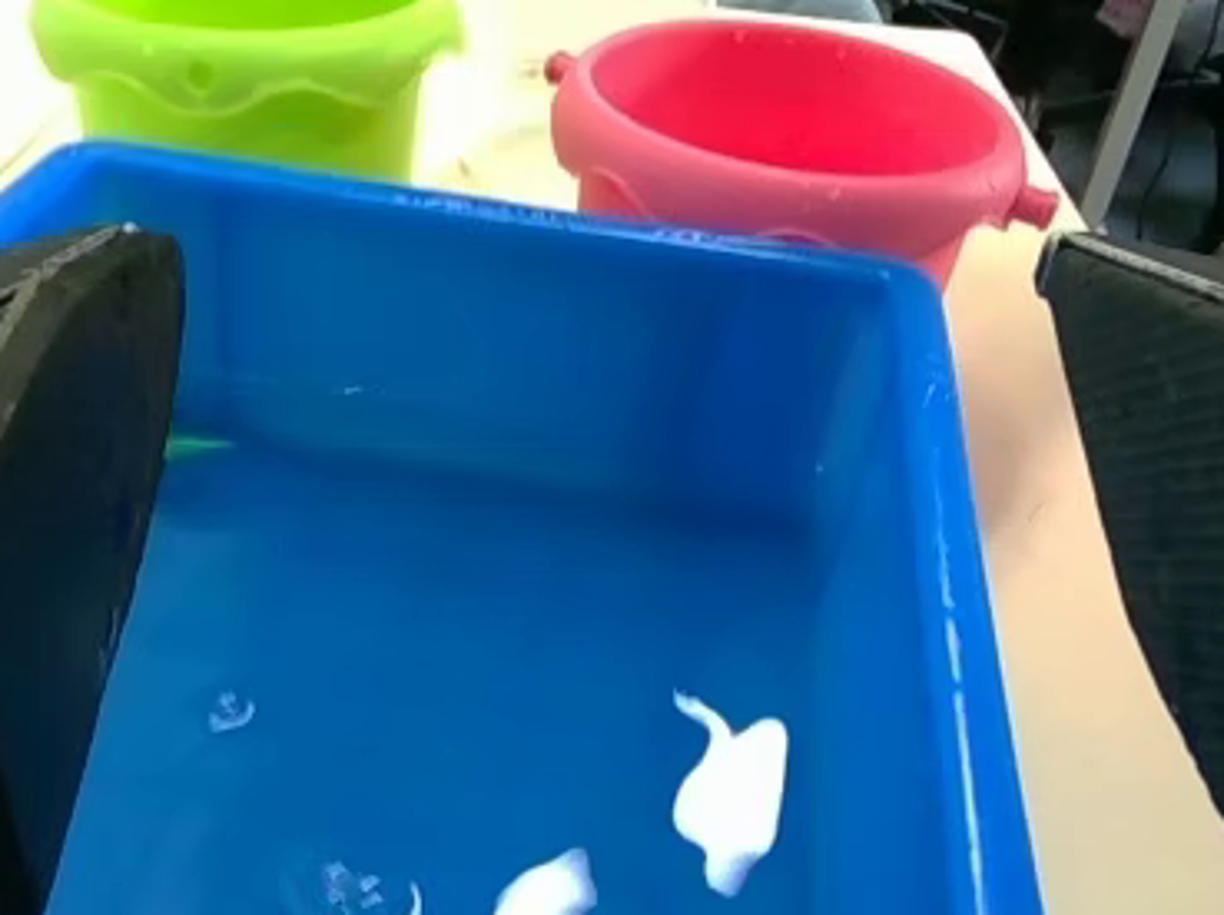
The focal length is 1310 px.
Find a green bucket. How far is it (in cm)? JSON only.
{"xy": [267, 77], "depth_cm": 32.0}
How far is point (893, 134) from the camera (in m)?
0.36
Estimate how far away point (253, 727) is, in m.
0.23
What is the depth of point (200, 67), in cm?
31.8
